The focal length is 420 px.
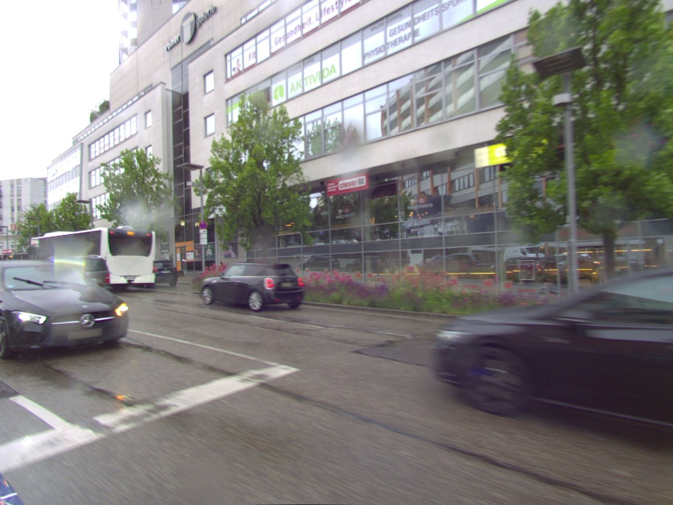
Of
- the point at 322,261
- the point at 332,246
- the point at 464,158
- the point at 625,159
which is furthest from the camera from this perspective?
the point at 322,261

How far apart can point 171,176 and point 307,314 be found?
3544 cm

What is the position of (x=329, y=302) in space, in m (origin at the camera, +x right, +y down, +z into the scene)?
(-0.23, 1.56, 13.37)

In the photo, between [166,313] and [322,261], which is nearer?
[166,313]

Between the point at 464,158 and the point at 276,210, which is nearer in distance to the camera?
the point at 464,158

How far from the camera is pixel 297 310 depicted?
472 inches

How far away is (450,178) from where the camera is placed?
22.6m

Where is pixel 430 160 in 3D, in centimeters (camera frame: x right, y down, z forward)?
(495, -473, 2278)

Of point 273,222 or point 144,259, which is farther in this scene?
point 273,222

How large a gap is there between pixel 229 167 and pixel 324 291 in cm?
1030

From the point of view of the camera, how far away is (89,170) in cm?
5315

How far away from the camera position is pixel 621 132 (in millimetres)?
11034

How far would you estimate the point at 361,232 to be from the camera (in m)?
31.7

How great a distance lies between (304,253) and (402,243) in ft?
25.8

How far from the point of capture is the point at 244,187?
2142 centimetres

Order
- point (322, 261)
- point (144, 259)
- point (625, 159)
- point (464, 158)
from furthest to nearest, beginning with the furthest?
point (322, 261), point (464, 158), point (144, 259), point (625, 159)

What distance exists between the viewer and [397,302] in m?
12.0

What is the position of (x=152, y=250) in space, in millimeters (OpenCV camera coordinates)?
(-8507, -92, 18888)

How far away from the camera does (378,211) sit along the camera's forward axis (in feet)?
109

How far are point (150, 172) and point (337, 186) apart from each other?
19.6 meters

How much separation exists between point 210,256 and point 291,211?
53.8 ft

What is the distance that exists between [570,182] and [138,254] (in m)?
16.8

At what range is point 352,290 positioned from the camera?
44.3 feet
